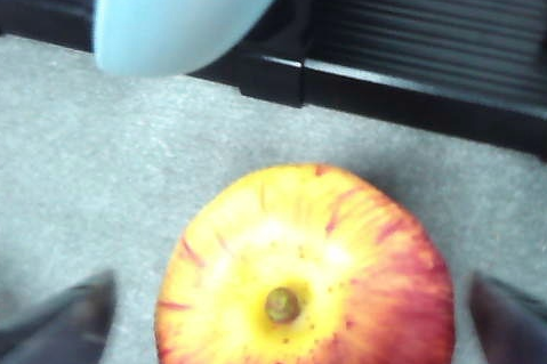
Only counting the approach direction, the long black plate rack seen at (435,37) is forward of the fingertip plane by 79 millimeters.
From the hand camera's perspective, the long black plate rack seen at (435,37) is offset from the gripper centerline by 54 millimeters up.
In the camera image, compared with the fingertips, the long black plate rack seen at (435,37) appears higher.
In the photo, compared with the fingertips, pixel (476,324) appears lower.
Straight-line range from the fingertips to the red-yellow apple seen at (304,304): 28 millimeters.
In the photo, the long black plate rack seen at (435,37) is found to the right of the gripper.
